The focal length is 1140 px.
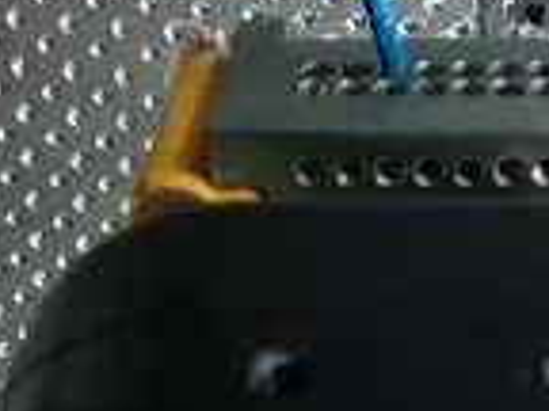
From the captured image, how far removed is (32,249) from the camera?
0.512 m

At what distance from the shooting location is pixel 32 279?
520mm

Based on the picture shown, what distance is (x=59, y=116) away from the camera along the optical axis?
18.82 inches

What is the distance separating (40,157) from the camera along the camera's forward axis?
0.493m

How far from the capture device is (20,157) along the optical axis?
1.608ft

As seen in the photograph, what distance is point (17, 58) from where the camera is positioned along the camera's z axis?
0.468 m

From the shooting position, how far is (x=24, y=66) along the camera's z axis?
472 millimetres

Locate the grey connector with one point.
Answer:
(425, 131)
